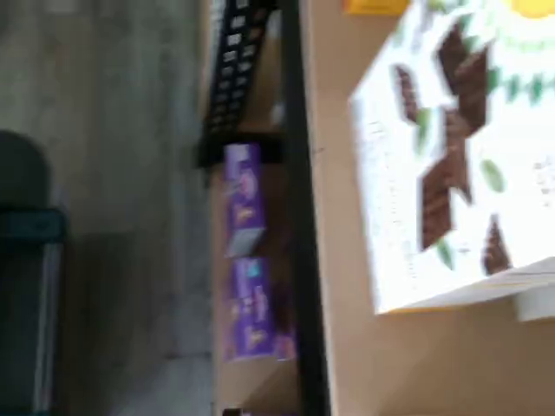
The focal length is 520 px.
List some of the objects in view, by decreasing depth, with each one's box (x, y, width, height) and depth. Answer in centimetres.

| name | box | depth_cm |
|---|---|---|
| purple box | [225, 144, 40, 113] | 78.1 |
| purple box | [227, 257, 70, 104] | 73.6 |
| dark gray chair | [0, 131, 66, 284] | 63.3 |
| white cardboard box | [351, 0, 204, 314] | 22.3 |

